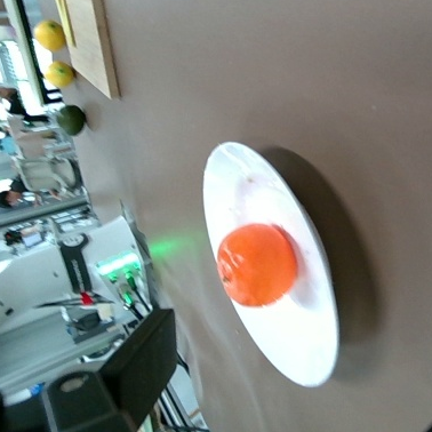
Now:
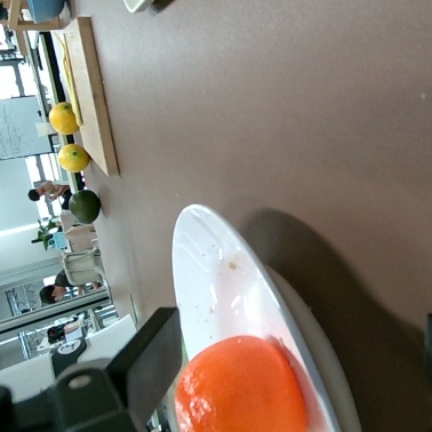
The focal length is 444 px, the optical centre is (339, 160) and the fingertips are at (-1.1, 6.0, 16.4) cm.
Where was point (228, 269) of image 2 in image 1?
[246, 182]
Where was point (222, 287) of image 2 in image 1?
[240, 194]
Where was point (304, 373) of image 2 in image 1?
[296, 243]
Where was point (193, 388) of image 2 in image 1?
[232, 249]
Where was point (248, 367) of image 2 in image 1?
[263, 239]
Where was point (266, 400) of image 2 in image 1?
[275, 257]
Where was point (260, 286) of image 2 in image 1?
[269, 192]
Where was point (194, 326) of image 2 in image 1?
[216, 219]
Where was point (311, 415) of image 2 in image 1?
[299, 267]
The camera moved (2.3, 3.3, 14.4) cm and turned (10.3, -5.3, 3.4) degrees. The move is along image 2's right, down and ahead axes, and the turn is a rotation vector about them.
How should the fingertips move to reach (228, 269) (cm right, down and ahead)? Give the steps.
In image 1: (246, 182)
Lens distortion: small
With the camera's turn undone = (246, 182) rotated by (-10.3, 5.3, -3.4) degrees = (290, 267)
Parallax in x = 290 − 228 = 62 px
Pixels from centre = 290 − 339 = -49 px
Depth = (focal length × move right − pixels from centre × move ahead) ÷ parallax = (444 × 2.3 − (-49) × 14.4) ÷ 62 = (1021.2 − (-705.6)) ÷ 62 = 1726.8 ÷ 62 = 27.9 cm
Right of the camera = (x − centre x) × depth ÷ focal length = (228 − 339) × 27.9 ÷ 444 = -7.0 cm
Down from the camera = (y − centre y) × depth ÷ focal length = (269 − 160) × 27.9 ÷ 444 = 6.8 cm
Offset = (right, down, depth) − fingertips = (-7.0, 6.8, 27.9) − (-1.1, 6.0, 16.4) = (-5.9, 0.8, 11.5) cm
Between the fingers? no
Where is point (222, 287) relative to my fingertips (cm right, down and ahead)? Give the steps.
In image 1: (240, 194)
Lens distortion: small
With the camera's turn undone = (240, 194) rotated by (-10.3, 5.3, -3.4) degrees = (285, 280)
Parallax in x = 285 − 222 = 63 px
Pixels from centre = 285 − 339 = -54 px
Depth = (focal length × move right − pixels from centre × move ahead) ÷ parallax = (444 × 2.3 − (-54) × 14.4) ÷ 63 = (1021.2 − (-777.6)) ÷ 63 = 1798.8 ÷ 63 = 28.6 cm
Right of the camera = (x − centre x) × depth ÷ focal length = (222 − 339) × 28.6 ÷ 444 = -7.5 cm
Down from the camera = (y − centre y) × depth ÷ focal length = (287 − 160) × 28.6 ÷ 444 = 8.2 cm
Offset = (right, down, depth) − fingertips = (-7.5, 8.2, 28.6) − (-1.1, 6.0, 16.4) = (-6.4, 2.2, 12.2) cm
Between the fingers? no
